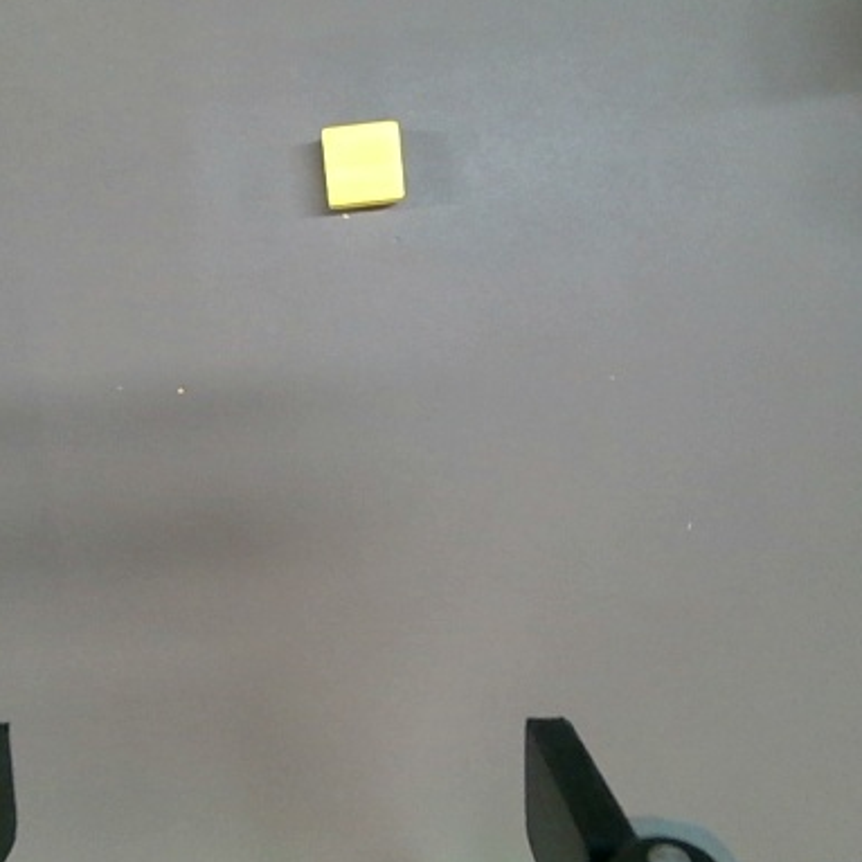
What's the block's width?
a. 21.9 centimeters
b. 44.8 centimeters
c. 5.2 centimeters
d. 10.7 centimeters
c
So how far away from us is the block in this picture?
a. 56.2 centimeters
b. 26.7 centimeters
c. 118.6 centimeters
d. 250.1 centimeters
a
